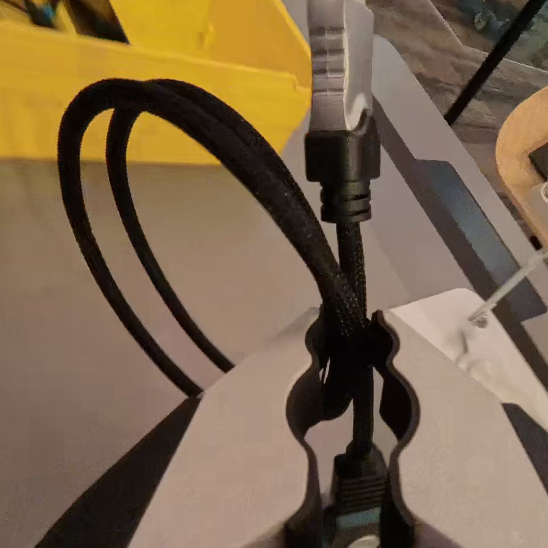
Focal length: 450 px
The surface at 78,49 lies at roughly 32.3 cm from the camera.
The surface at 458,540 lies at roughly 5.7 cm from the camera.
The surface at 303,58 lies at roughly 43.3 cm from the camera.
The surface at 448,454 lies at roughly 7.2 cm from the camera.
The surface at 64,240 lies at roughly 35.1 cm from the camera.
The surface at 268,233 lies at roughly 42.9 cm from the camera.
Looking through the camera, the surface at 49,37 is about 31.2 cm away.
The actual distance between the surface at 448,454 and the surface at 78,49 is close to 32.6 cm.
